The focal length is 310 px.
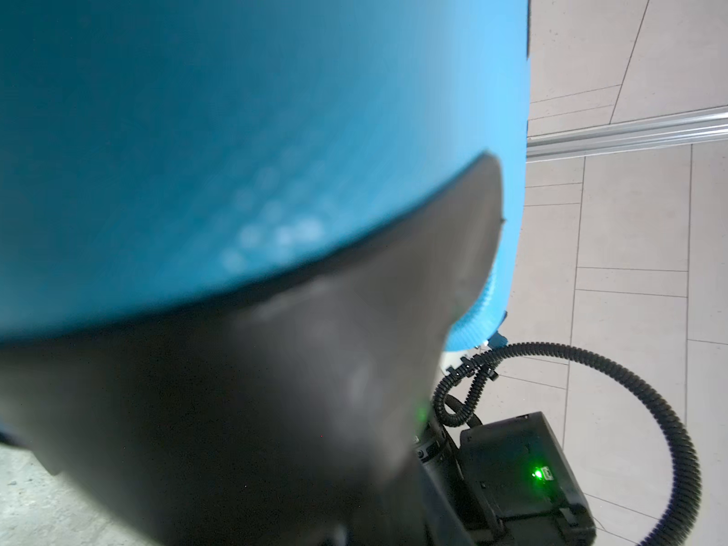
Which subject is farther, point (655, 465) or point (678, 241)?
point (678, 241)

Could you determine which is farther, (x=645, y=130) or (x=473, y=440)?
(x=645, y=130)

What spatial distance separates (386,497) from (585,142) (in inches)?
28.54

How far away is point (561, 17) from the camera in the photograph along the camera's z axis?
1.511ft

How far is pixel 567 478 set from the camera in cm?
21.6

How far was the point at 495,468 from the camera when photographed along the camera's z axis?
0.741 feet

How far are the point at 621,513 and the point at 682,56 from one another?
0.60 metres

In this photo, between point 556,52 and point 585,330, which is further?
point 585,330

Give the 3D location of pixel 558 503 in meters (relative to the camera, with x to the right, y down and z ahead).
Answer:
(0.128, 0.144, 0.214)

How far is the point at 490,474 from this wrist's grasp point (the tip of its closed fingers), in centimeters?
18.7

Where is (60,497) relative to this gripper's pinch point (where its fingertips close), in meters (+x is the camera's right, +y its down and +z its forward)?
(-0.178, 0.076, 0.072)

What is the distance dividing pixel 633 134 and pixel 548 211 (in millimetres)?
154

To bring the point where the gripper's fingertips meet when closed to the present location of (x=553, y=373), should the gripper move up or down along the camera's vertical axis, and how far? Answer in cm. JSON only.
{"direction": "down", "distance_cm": 10.9}

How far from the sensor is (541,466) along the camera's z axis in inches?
8.61

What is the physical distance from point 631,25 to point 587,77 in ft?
0.24

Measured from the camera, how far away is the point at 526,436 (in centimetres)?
22.8

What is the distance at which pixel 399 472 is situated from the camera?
0.220 ft

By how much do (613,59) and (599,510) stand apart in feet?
2.02

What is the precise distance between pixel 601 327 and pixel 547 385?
123 millimetres

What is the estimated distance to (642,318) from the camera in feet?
1.78

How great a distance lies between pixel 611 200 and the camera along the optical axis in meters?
0.60

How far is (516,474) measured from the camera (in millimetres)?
221

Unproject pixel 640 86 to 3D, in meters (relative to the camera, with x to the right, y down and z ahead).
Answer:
(0.405, -0.258, 0.531)

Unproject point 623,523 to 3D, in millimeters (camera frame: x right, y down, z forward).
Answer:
(375, 341, 481)

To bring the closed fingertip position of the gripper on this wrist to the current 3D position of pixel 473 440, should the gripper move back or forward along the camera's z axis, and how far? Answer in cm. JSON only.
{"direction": "forward", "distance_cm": 15.0}

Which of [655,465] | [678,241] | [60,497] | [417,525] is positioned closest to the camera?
[417,525]

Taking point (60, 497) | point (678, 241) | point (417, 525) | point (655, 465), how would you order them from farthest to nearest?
point (678, 241) > point (655, 465) > point (60, 497) > point (417, 525)
